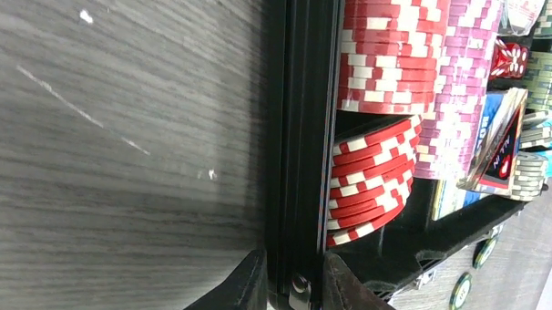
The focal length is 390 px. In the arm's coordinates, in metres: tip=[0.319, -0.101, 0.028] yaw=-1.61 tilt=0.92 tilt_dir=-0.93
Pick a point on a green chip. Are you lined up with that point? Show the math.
Green chip: at (461, 293)
Going straight down, the gripper lands at: (290, 261)
Offset right in the picture ≈ 0.239 m
Offset up in the picture ≈ -0.126 m
Picture right, in the arm's axes = (cos(yaw), sin(yaw)) = (cos(-1.61), sin(-1.61)) = (-0.039, -0.999)
Picture up, in the arm's axes = (-sin(yaw), cos(yaw)) = (0.999, -0.039)
Move = offset right · picture right + offset up · picture up = 0.239 · (-0.039, -0.999) + (-0.126) · (0.999, -0.039) = (-0.135, -0.234) m
Target = tip + move = (0.319, -0.101) + (-0.135, -0.234) = (0.184, -0.335) m
Length of the move = √((-0.135)² + (-0.234)²) = 0.270 m
Lined up (within 0.02 m)? 0.270 ≥ 0.02, so no
